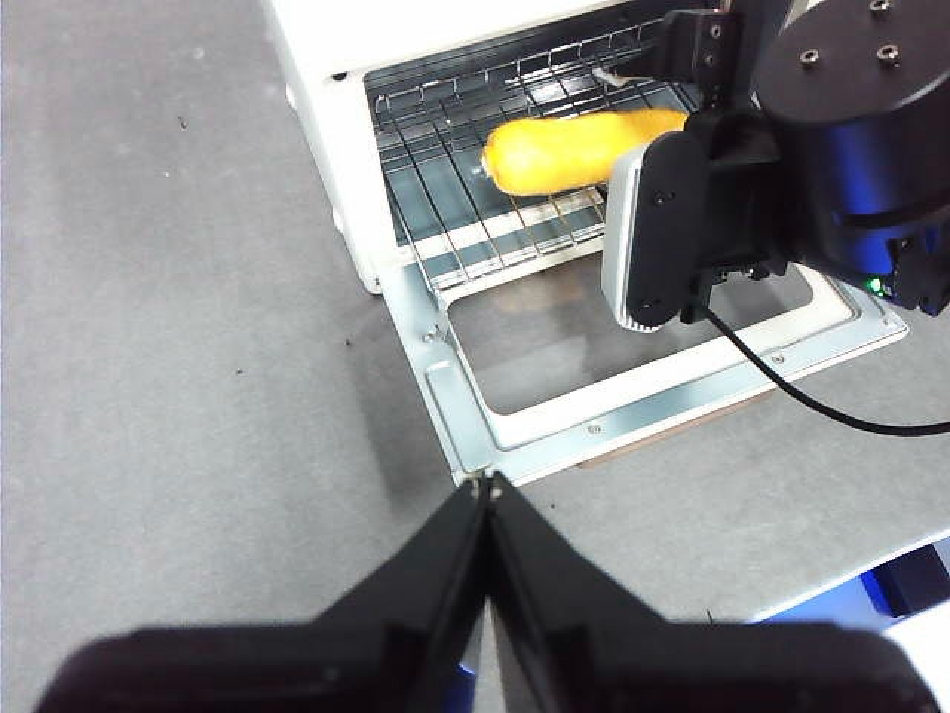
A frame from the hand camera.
The lateral offset of the corn from the gripper fingertips is 0.05m right.
The left/right gap between the gripper fingers and the rack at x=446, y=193 measures 0.03m left.
